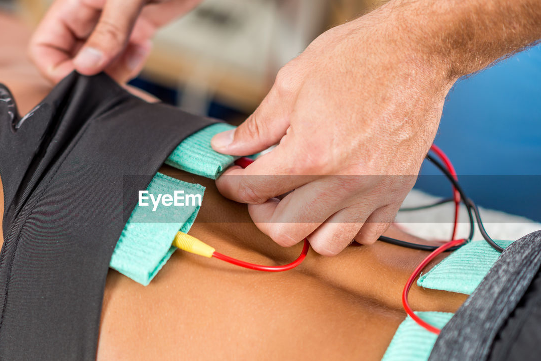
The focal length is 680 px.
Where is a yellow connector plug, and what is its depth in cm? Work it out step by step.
Position in the image: (192, 245)
Edge pixels: (175, 238), (212, 253)
Apparent size = sqrt((212 - 175)**2 + (253 - 238)**2) = 40 px
True size ~ 3.5 cm
Distance = focal length * true size / apparent size = 680 * 3.5 / 40 = 59.5 cm
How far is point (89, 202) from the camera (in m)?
0.605
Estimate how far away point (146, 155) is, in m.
0.636
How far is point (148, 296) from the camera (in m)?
0.593
